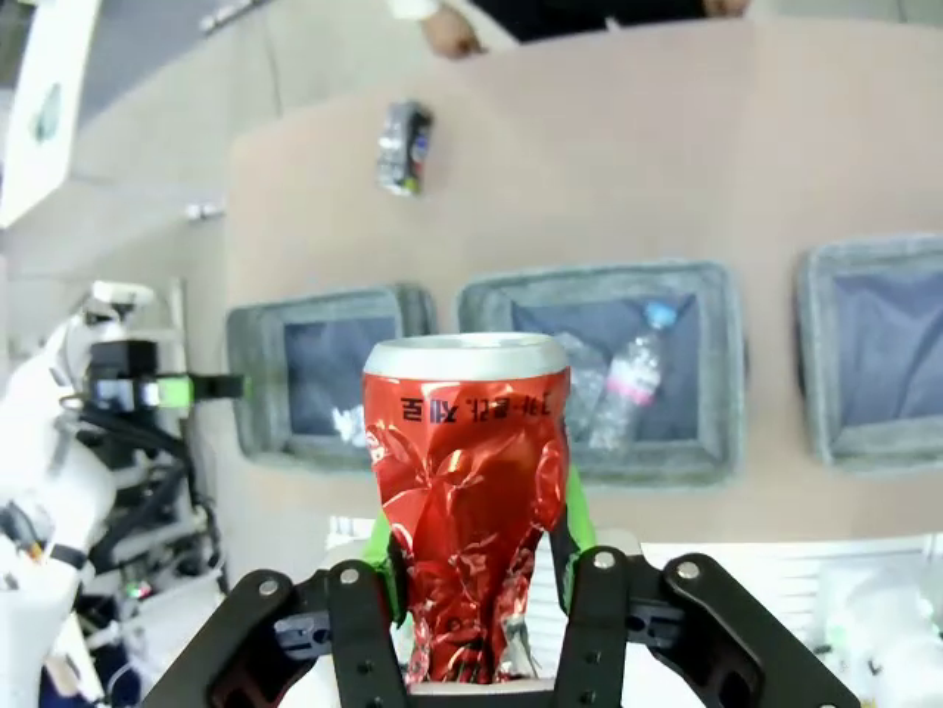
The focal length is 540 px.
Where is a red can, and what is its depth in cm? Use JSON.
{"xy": [469, 500], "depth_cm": 11.4}
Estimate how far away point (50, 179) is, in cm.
112.4
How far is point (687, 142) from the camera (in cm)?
52.1
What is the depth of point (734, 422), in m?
0.471
